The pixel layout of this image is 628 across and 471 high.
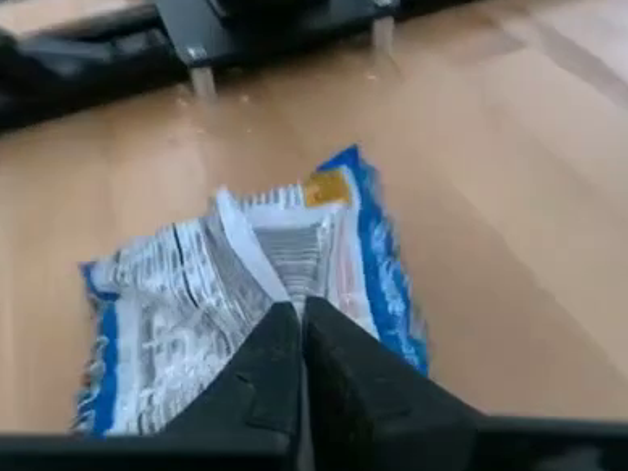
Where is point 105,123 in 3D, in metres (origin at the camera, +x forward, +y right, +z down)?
(0.278, -0.115, -0.062)

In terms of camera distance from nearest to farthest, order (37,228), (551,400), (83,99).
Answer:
(551,400)
(37,228)
(83,99)

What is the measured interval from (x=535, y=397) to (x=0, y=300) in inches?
7.79

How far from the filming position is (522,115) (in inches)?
10.18

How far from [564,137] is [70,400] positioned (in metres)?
0.230

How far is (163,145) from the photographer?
263mm

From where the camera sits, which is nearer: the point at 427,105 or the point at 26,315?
the point at 26,315

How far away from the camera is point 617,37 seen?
300 millimetres

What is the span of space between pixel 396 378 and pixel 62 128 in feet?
0.874

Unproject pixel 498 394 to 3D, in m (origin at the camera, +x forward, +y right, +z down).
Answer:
(0.166, 0.055, 0.049)

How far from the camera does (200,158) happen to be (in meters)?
0.255

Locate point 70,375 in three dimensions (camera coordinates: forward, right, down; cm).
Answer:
(17.5, -8.6, 5.0)

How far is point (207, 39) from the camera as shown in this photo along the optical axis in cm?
28.0

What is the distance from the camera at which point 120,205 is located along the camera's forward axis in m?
0.233

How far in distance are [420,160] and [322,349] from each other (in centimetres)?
17.2

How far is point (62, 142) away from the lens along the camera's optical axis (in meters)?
0.267

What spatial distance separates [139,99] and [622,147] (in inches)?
9.43

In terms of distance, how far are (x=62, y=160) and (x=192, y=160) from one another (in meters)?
0.071

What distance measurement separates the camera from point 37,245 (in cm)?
21.8

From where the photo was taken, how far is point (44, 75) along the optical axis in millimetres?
261

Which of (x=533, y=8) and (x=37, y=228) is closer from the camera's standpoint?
(x=37, y=228)

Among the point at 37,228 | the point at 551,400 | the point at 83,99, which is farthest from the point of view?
the point at 83,99

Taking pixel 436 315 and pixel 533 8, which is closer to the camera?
pixel 436 315
